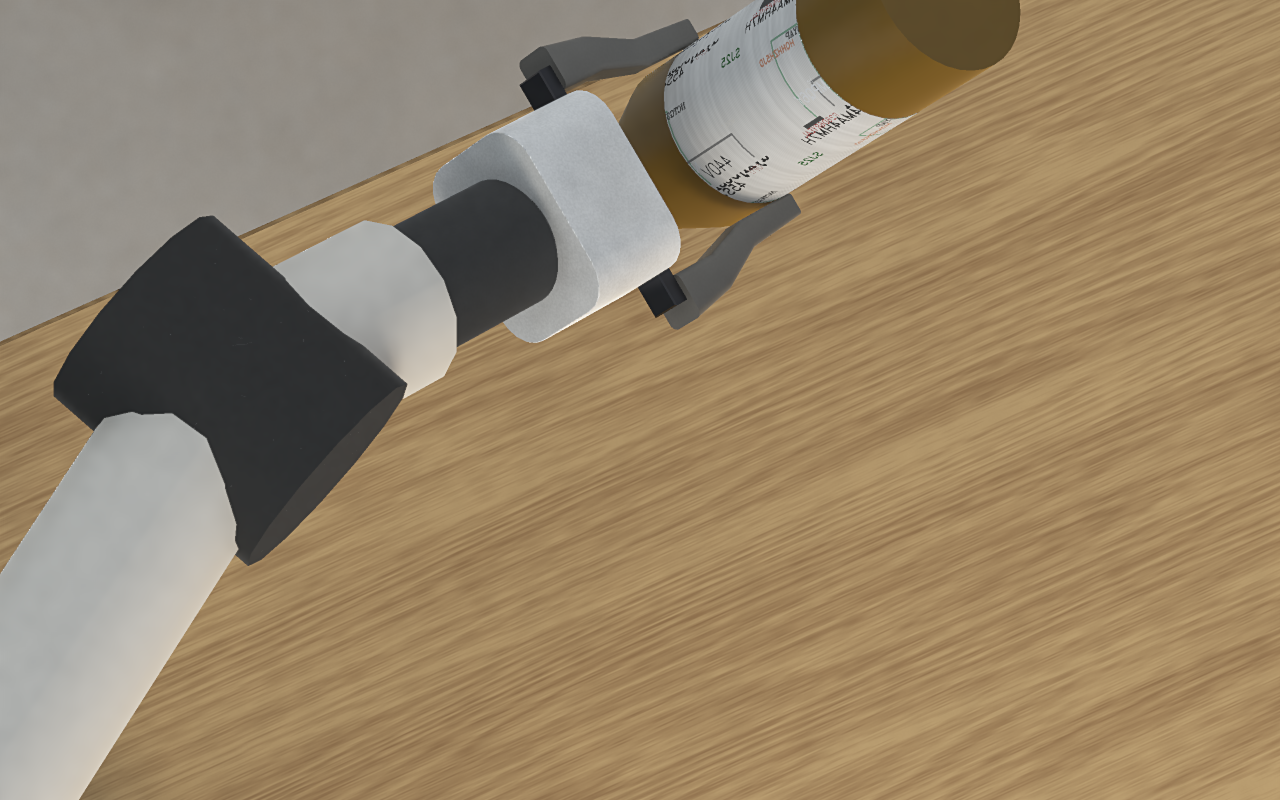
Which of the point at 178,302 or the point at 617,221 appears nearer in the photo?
the point at 178,302

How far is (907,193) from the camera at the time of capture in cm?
153.6

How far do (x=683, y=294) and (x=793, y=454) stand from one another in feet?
0.764

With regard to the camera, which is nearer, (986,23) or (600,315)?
(986,23)

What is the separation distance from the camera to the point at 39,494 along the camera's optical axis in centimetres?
152.4

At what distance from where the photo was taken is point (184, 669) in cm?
151.7

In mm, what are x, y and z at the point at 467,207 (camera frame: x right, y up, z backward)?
(-54, 61, -1253)

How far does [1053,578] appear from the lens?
1.521m

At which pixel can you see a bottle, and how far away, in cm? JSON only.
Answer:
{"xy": [799, 94], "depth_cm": 128.4}

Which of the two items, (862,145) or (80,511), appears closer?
(80,511)

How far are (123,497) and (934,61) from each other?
0.292 metres

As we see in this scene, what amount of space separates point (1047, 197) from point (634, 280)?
12.07 inches

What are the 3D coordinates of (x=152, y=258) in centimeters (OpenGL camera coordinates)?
(-14.3, 4.2, -116.9)

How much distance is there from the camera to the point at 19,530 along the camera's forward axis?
1.523m

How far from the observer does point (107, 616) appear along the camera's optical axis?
1148 millimetres

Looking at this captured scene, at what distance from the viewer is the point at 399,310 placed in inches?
47.62

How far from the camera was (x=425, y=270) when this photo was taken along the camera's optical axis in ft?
4.004

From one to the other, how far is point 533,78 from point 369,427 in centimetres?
16.3
